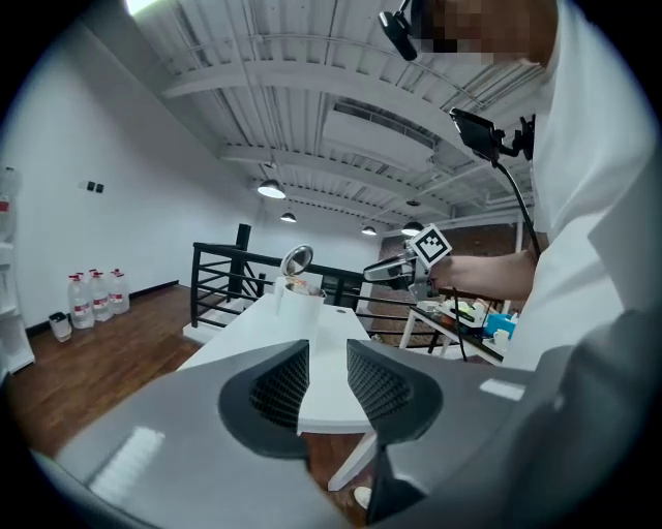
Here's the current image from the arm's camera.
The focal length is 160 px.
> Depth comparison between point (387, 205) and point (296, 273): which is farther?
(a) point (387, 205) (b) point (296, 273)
(a) point (387, 205)
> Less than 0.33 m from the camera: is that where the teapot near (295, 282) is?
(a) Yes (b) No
(b) No
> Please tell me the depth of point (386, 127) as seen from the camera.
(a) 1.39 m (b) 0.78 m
(a) 1.39 m
